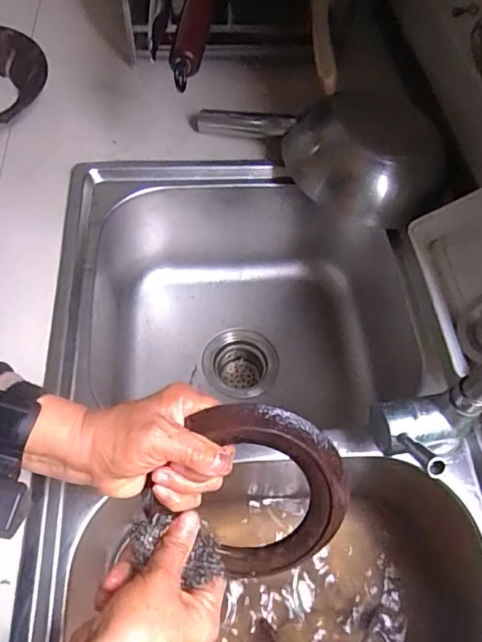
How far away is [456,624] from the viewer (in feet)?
1.764

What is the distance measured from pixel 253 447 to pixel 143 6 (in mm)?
665

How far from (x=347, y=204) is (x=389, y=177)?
0.059 m

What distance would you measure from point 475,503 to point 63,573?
36.5 cm

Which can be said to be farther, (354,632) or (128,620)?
(354,632)

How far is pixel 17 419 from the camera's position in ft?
1.087

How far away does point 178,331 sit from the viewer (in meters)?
0.757

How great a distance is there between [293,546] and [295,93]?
697 millimetres

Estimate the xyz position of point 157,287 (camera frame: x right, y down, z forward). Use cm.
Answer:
(-12.7, -5.0, 76.3)

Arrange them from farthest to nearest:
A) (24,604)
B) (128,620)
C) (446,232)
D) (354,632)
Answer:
(446,232) > (354,632) > (24,604) > (128,620)

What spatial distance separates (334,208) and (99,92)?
1.425 feet

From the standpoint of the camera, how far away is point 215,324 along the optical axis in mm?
767

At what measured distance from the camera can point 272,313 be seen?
0.771 meters

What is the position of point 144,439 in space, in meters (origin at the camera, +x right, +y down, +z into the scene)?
(-0.063, 0.077, 0.327)

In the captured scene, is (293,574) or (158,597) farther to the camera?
(293,574)

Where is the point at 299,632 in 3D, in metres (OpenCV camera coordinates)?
(0.062, 0.334, 0.538)

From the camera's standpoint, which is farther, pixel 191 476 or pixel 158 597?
pixel 191 476

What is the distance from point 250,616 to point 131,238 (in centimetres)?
48.1

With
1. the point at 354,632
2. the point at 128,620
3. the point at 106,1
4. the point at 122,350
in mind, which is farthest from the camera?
the point at 106,1

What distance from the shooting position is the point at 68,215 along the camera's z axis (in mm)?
627

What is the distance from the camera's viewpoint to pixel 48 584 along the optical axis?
40.9 cm

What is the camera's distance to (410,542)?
0.580 meters

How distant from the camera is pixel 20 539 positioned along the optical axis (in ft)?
1.382
